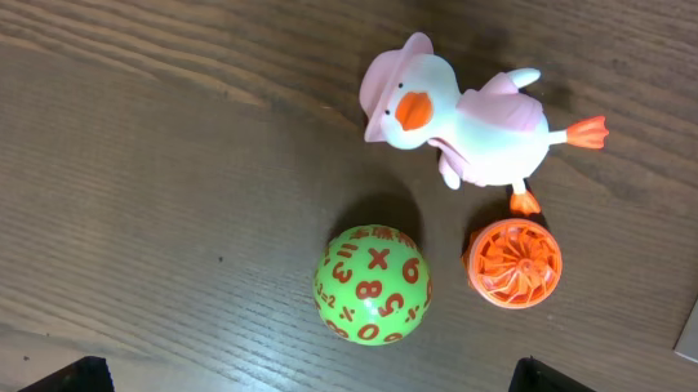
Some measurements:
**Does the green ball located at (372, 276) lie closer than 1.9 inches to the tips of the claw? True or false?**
false

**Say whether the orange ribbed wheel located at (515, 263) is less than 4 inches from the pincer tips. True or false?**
false

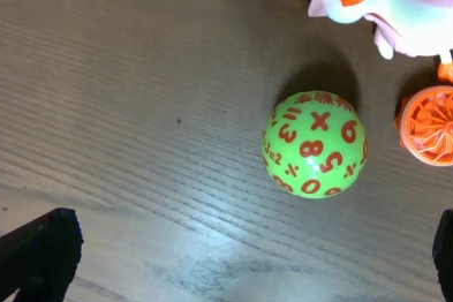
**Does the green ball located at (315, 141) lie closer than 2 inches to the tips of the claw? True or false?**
false

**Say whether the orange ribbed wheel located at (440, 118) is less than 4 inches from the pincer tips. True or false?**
false

